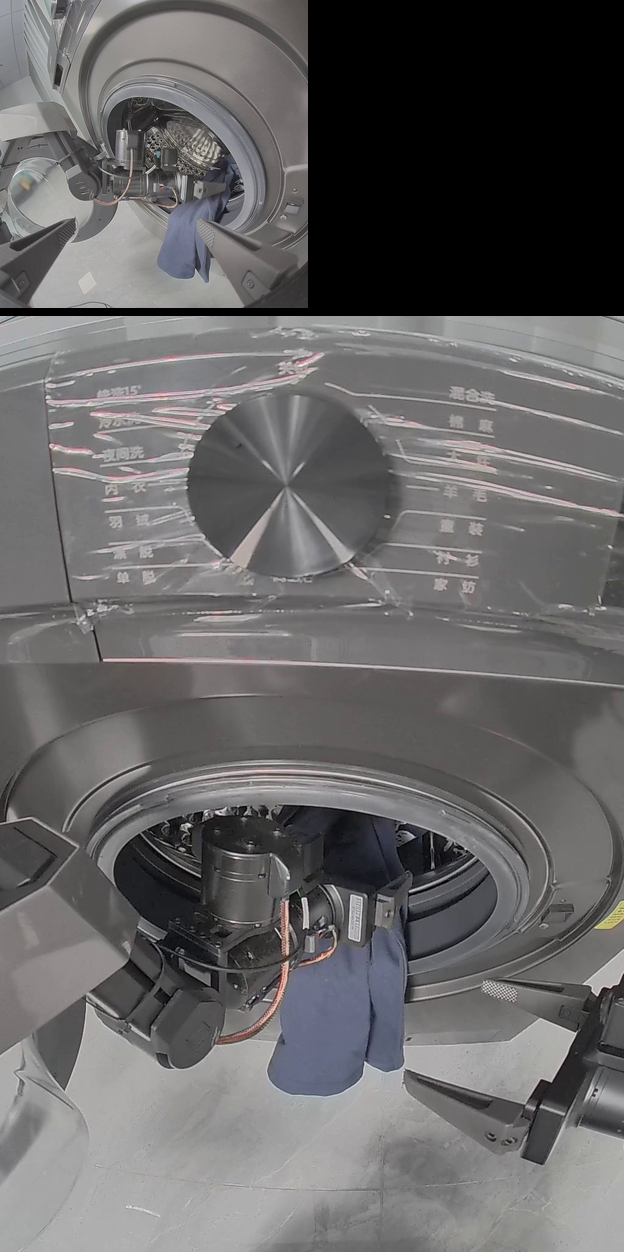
What's the camera's distance to the spot at pixel x=138, y=268? Use a full sentence. The camera is separated from the spot at pixel x=138, y=268 by 46cm.
How far does the camera sit from the spot at pixel x=79, y=78? Use a full sentence. The distance between the camera and the spot at pixel x=79, y=78 comes out to 19cm.
Depth estimate for the spot at pixel x=61, y=78, please. Use a full sentence. From the viewpoint of this photo, the spot at pixel x=61, y=78 is 24cm away.
